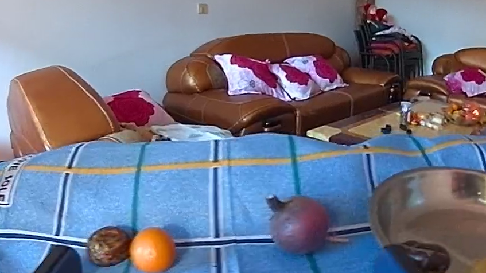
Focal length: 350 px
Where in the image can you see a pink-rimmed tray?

I can't answer that: there isn't a pink-rimmed tray in the photo.

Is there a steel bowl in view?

yes

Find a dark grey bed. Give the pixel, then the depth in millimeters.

I don't see the dark grey bed anywhere in the frame.

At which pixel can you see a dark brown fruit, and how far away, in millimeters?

(x=108, y=245), 277 millimeters

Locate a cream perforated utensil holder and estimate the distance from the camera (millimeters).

I can't spot any cream perforated utensil holder.

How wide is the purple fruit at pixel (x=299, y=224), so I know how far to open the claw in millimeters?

50 millimeters

